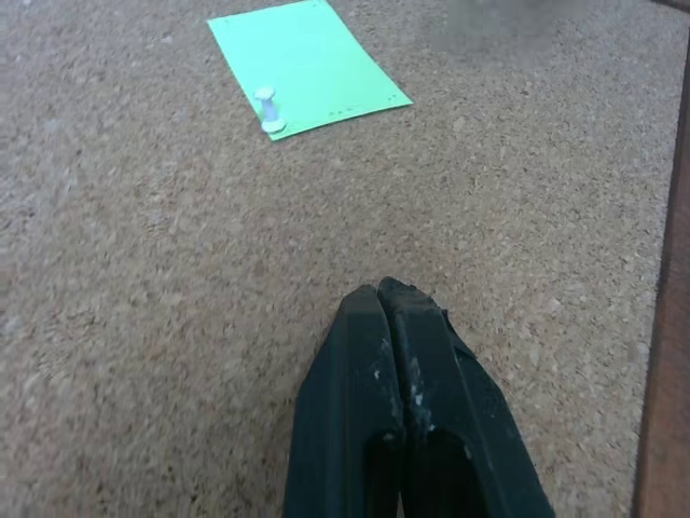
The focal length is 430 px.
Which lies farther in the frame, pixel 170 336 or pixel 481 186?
pixel 481 186

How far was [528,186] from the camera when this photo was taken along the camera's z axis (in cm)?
13.2

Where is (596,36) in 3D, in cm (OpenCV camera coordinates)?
(11.0, -10.0, 18.3)

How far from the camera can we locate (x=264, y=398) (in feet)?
0.303

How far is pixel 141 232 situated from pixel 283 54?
0.088 meters

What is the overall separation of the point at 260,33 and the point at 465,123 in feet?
0.281

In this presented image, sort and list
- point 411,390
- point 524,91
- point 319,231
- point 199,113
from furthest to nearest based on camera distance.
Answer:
point 524,91 → point 199,113 → point 319,231 → point 411,390

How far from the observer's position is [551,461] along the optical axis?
0.090 m

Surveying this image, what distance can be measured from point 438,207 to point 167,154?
8.2 centimetres

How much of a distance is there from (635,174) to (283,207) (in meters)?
0.116

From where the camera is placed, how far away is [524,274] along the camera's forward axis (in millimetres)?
114

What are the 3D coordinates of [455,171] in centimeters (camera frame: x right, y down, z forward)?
(3.4, -2.9, 13.2)

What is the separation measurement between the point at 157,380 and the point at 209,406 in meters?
0.013

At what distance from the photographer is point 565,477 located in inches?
3.50

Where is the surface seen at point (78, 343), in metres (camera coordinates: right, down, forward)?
(-0.060, 0.018, 0.095)

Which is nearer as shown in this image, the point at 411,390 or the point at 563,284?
the point at 411,390

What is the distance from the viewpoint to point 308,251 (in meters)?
0.112

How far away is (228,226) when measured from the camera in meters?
0.115

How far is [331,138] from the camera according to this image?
13.5 centimetres

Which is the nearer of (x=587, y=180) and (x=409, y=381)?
(x=409, y=381)

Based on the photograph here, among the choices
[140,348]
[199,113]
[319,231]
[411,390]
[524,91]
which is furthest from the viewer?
[524,91]

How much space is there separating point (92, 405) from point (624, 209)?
0.153 m

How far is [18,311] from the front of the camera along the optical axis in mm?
98
